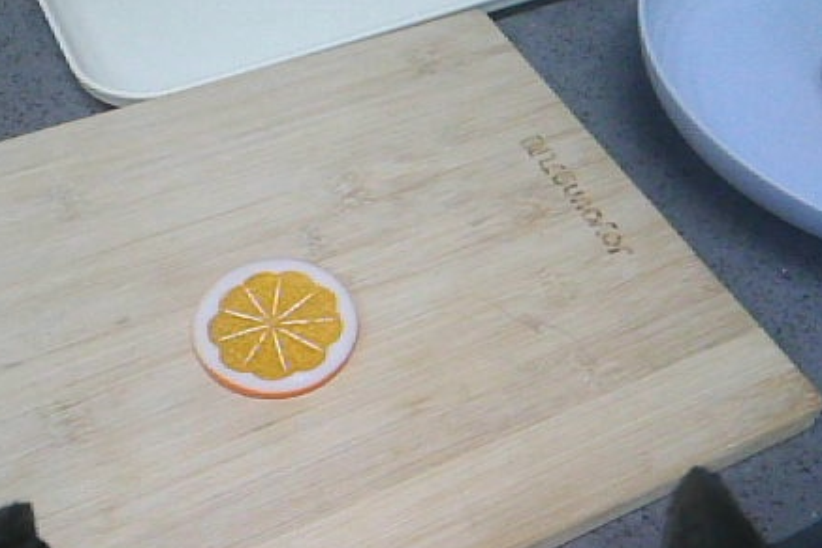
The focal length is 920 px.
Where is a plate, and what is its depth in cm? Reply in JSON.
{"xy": [740, 40], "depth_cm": 42.6}
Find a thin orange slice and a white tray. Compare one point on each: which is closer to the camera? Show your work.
Thin orange slice: pixel (275, 324), depth ≈ 31.9 cm
White tray: pixel (142, 31), depth ≈ 43.1 cm
Depths: 31.9 < 43.1
Answer: thin orange slice
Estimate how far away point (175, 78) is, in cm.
41.1
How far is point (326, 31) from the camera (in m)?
0.432
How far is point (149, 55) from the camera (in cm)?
42.1
